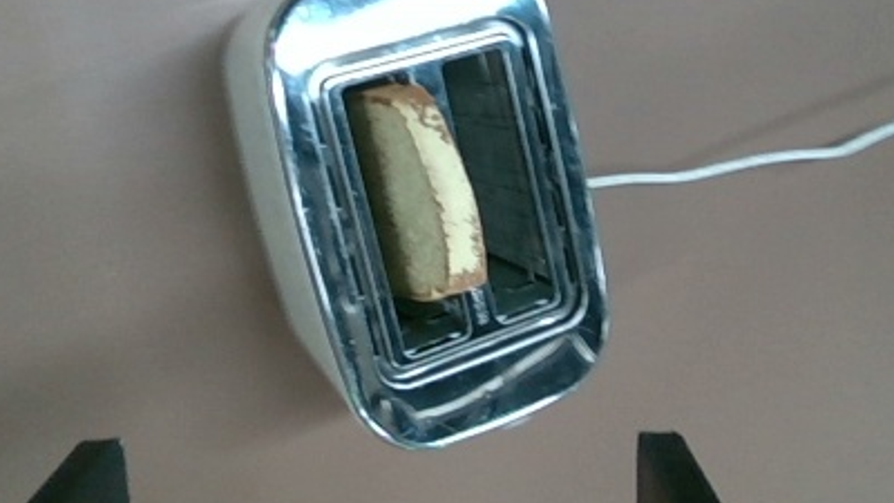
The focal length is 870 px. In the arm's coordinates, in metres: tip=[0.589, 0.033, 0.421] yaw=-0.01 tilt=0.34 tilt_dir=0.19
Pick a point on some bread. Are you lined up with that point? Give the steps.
Bread: pixel (414, 171)
Spot straight below the gripper: (202, 198)
Error right in the picture ~ 0.078 m
Error up in the picture ~ 0.032 m
Picture right, in the arm's axes = (cos(yaw), sin(yaw)) = (cos(-0.01), sin(-0.01)) = (1.000, -0.010)
Picture up, in the arm's axes = (-sin(yaw), cos(yaw)) = (0.010, 1.000)
Move = error right * picture right + error up * picture up = 0.078 * (1.000, -0.010) + 0.032 * (0.010, 1.000) = (0.078, 0.031) m
New position = tip + move = (0.589, 0.033) + (0.078, 0.031) = (0.667, 0.064) m
Distance to move = sqrt(0.078**2 + 0.031**2) = 0.084 m
Lined up (within 0.02 m)? 0.084 >= 0.02, so no
